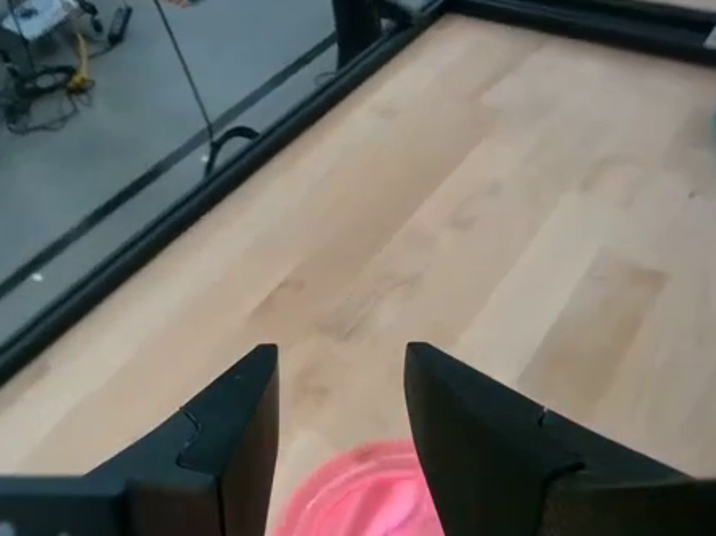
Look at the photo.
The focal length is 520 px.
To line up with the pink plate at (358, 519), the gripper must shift right.
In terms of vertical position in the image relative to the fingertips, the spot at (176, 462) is further down.
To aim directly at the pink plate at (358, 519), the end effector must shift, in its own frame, down.
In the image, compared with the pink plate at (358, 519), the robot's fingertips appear higher.
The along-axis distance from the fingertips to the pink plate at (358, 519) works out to 5.6 inches.
